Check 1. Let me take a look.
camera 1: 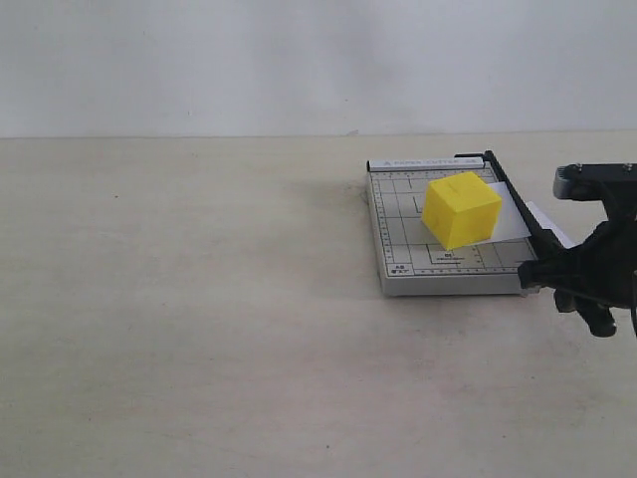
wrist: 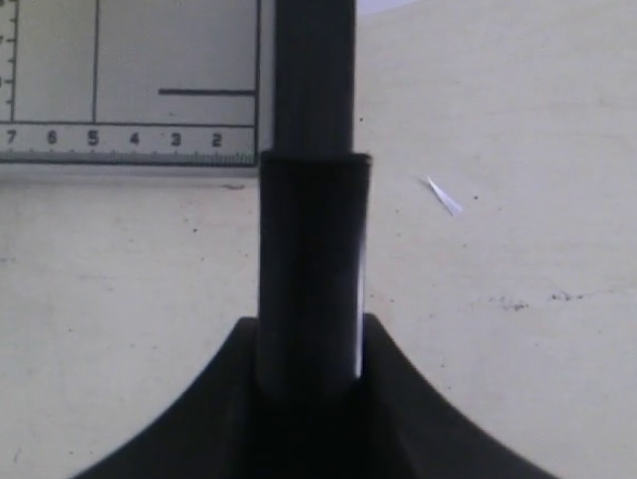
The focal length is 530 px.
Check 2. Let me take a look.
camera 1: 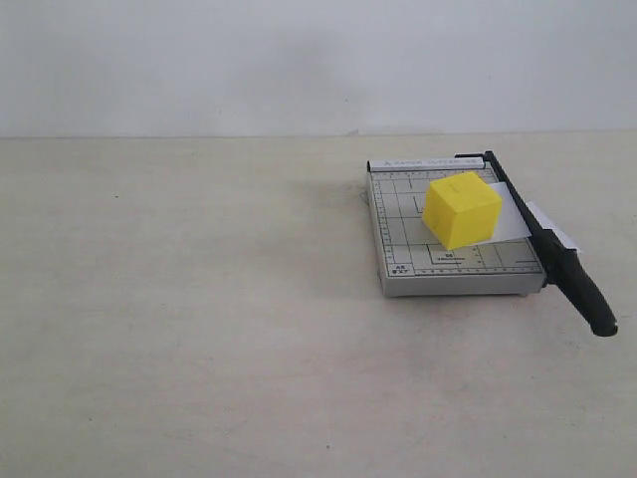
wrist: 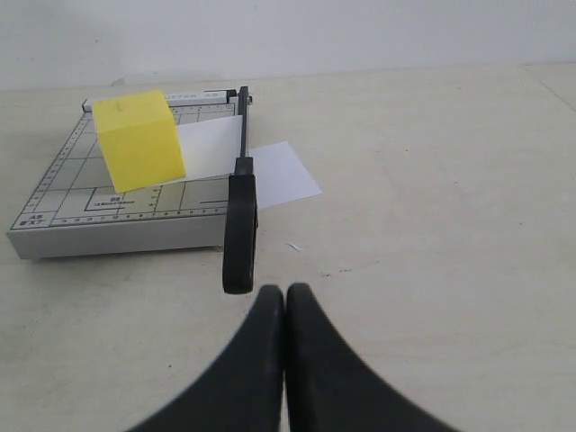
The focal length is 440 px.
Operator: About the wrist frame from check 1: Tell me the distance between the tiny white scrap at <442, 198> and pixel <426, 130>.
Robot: My estimate is 2.1 cm.
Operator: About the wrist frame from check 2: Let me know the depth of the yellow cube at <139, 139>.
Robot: It's 36.2 cm away.
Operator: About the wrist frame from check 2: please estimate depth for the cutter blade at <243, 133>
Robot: Looks like 44.9 cm.
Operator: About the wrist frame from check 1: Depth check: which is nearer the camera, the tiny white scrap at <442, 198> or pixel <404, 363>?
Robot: Pixel <404, 363> is nearer.
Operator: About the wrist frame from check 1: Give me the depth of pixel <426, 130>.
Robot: About 16.3 cm.
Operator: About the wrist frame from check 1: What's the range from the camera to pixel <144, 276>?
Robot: Roughly 16.8 cm.
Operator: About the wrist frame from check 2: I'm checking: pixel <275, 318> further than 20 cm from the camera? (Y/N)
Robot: N
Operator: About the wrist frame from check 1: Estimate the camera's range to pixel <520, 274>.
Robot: 16.3 cm or so.
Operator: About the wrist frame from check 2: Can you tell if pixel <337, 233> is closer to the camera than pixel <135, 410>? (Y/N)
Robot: N
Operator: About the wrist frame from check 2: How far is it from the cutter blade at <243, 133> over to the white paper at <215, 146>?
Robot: Best guess: 3.2 cm.
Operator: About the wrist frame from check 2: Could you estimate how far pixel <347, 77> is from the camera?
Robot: Pixel <347, 77> sits about 65.6 cm away.
